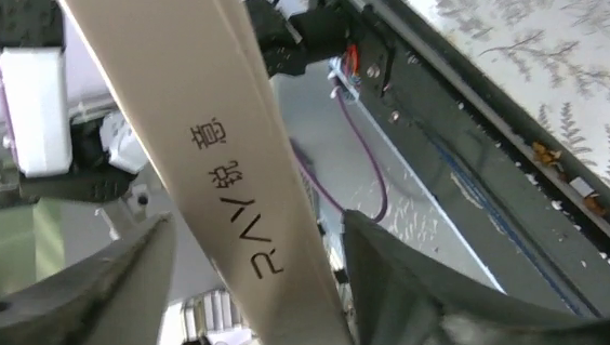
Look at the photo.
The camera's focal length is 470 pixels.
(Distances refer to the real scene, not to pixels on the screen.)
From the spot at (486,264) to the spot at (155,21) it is 431 millimetres.
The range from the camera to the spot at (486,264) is 453 millimetres.
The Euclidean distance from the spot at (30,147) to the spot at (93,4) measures 471 millimetres.
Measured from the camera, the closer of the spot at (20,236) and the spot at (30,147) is the spot at (30,147).
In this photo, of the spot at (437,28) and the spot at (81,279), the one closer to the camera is the spot at (81,279).
